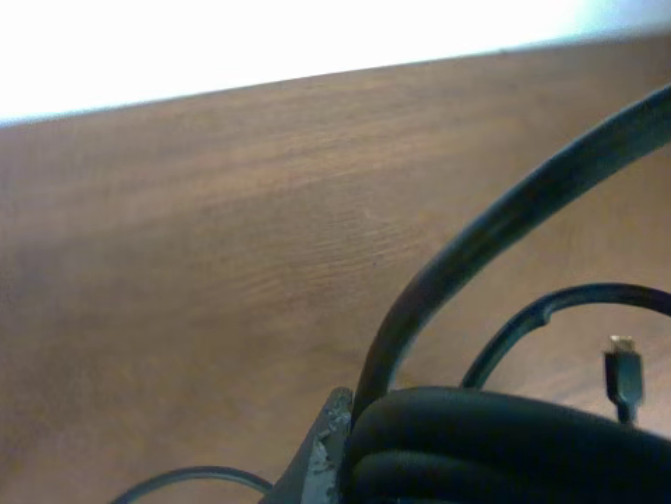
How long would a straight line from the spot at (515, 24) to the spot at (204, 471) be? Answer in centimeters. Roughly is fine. About 58 cm
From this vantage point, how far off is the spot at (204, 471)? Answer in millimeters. About 301 mm
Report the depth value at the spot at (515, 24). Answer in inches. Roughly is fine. About 22 in
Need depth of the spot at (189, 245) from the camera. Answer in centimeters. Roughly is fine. About 39 cm
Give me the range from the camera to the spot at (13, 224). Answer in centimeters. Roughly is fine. About 39 cm
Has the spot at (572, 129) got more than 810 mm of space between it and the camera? No
